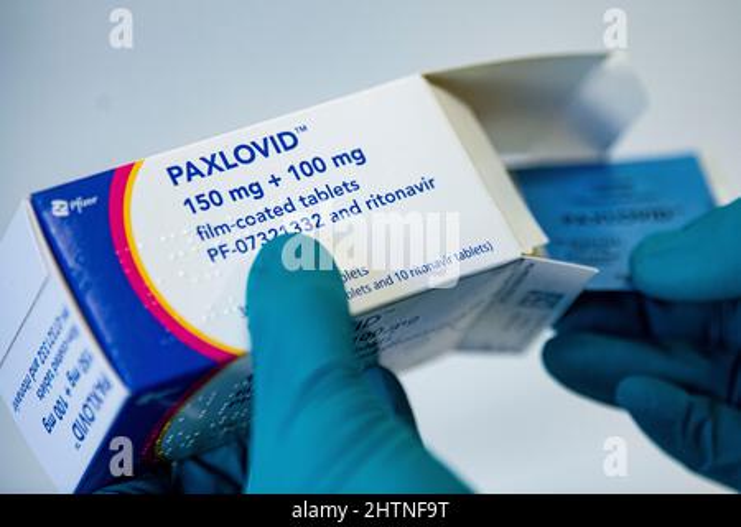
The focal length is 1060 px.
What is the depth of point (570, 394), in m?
0.386
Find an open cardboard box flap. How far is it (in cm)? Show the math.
Location: (549, 104)
Opposite edges: (424, 74), (643, 107)
Size in the image = √((643 − 424)² + (107 − 74)²) = 221 px
Real size ≈ 7.1 cm
Distance from the camera = focal length × real size ÷ size in the image = 1060 × 7.1 ÷ 221 = 34.1 cm
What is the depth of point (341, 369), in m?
0.242
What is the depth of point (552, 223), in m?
0.365
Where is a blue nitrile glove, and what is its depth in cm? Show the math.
Location: (308, 402)
Opposite edges: (288, 237), (321, 491)
Size in the image = √((321 − 288)² + (491 − 237)²) = 256 px
Real size ≈ 5.8 cm
Distance from the camera = focal length × real size ÷ size in the image = 1060 × 5.8 ÷ 256 = 24.0 cm
